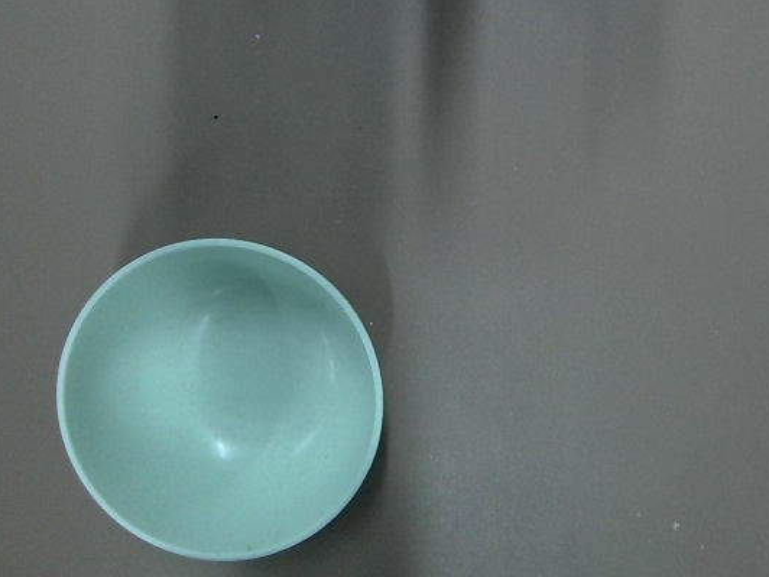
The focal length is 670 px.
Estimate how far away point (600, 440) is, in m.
0.334
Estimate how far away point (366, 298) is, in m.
0.330
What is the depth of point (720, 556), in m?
0.338
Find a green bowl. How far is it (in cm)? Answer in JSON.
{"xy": [220, 389], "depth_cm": 33.0}
